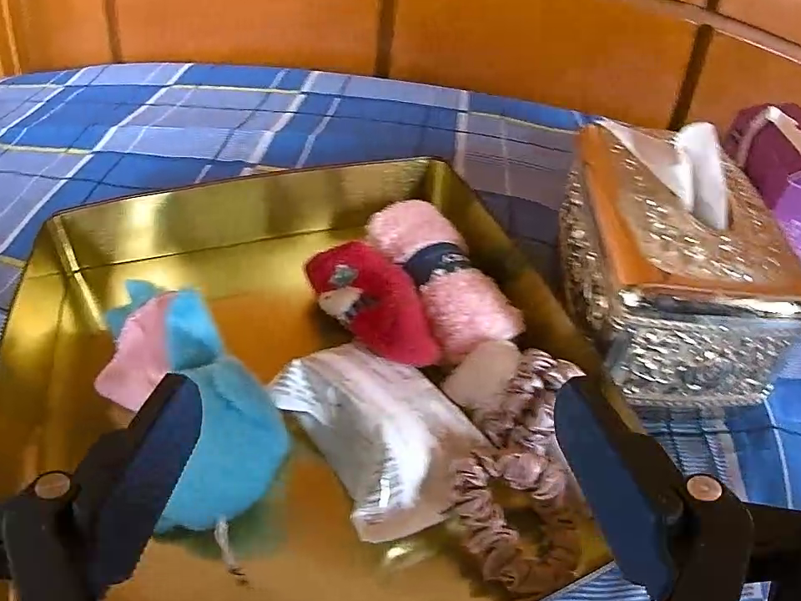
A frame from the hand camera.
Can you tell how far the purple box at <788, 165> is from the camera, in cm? 24.8 cm
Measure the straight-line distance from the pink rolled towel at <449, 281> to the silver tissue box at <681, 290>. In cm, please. 12.5 cm
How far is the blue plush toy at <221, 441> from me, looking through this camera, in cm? 17.0 cm
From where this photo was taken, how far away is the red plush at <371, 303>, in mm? 261 mm
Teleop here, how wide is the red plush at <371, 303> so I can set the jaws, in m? 0.045 m
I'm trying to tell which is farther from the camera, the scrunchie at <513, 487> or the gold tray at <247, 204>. The gold tray
